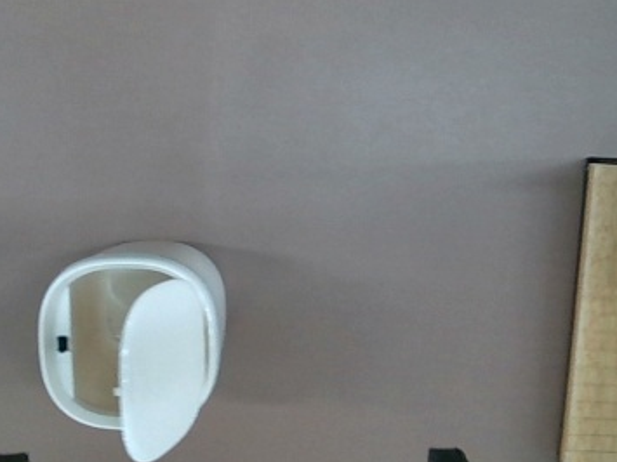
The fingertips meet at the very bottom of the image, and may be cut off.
The depth at the lid at (x=164, y=344) is 48 centimetres.
The side of the gripper that the lid at (x=164, y=344) is on is the left.
